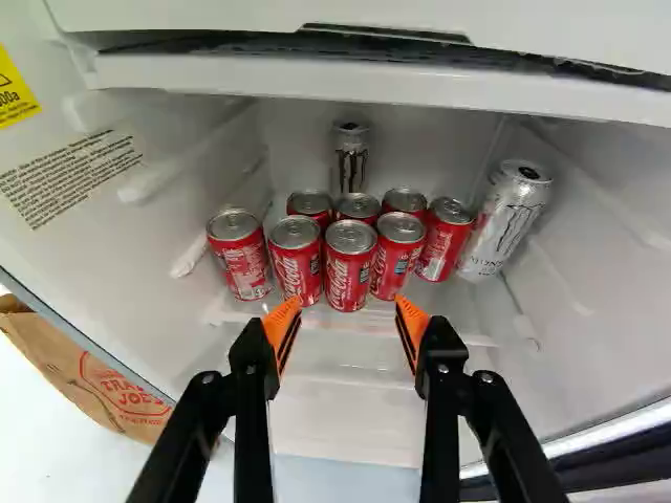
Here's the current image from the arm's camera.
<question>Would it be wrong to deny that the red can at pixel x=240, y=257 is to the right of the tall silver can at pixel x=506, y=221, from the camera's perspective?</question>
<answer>No.</answer>
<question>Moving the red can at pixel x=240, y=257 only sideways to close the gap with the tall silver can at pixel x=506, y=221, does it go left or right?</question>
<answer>Right.</answer>
